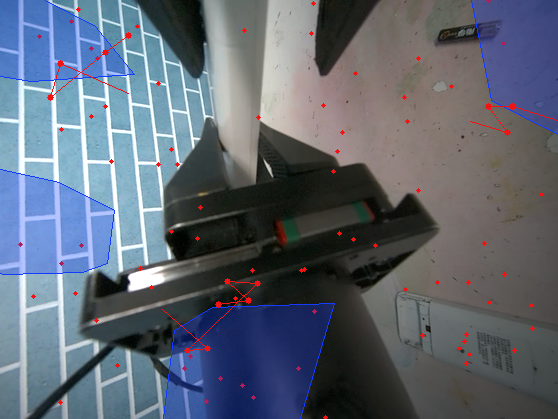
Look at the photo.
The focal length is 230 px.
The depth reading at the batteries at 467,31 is 21.6 cm.
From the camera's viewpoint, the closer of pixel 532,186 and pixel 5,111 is pixel 532,186.
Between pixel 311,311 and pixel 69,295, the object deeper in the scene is pixel 69,295.
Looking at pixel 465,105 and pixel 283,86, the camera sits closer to pixel 465,105.
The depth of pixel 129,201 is 43.1 cm.
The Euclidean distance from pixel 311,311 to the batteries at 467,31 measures 28.0 cm.
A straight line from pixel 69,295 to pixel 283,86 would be 47.7 cm long.
